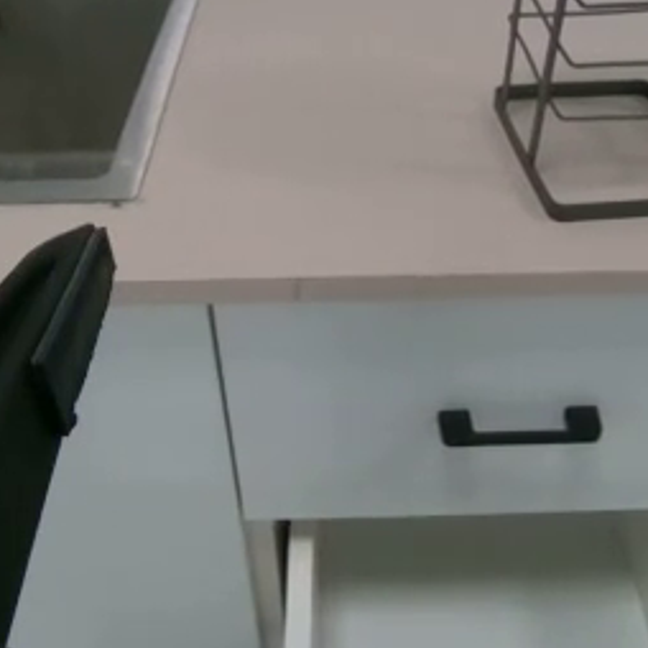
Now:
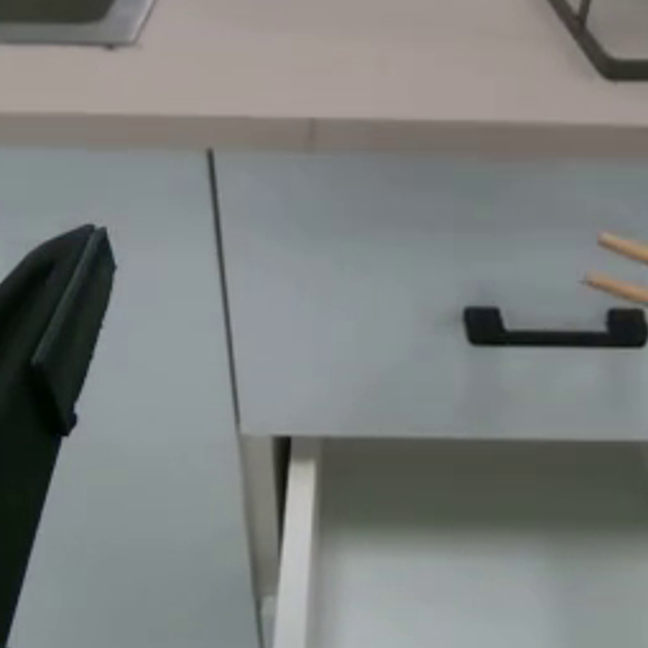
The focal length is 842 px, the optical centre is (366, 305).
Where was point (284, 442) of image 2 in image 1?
[284, 525]
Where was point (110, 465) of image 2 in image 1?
[128, 552]
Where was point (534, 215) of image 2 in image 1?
[495, 339]
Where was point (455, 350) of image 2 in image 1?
[432, 449]
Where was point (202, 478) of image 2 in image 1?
[211, 559]
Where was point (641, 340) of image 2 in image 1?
[595, 435]
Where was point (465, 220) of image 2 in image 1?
[435, 345]
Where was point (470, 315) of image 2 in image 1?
[444, 417]
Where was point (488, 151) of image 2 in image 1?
[451, 298]
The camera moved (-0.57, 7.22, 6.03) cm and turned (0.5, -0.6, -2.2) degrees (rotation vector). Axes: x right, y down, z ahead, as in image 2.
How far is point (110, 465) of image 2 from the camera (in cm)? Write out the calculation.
Same point in image 1: (128, 552)
Lens distortion: small
Corrected for the turn = (128, 552) rotated by (-0.5, 0.6, 2.2) degrees = (127, 550)
Disparity in y = 550 - 465 = 85 px
Pixels from centre = 550 - 305 = 245 px
Depth = (focal length * move down - pixels from centre * move ahead) / disparity = (842 * 7.22 - 245 * 6.03) / 85 = (6079.24 - 1477.35) / 85 = 4601.89 / 85 = 54.1 cm
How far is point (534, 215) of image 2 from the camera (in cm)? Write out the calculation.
Same point in image 1: (495, 339)
Lens distortion: small
Corrected for the turn = (495, 339) rotated by (-0.5, 0.6, 2.2) degrees = (503, 352)
Disparity in y = 352 - 215 = 137 px
Pixels from centre = 352 - 305 = 47 px
Depth = (focal length * move down - pixels from centre * move ahead) / disparity = (842 * 7.22 - 47 * 6.03) / 137 = (6079.24 - 283.41) / 137 = 5795.83 / 137 = 42.3 cm
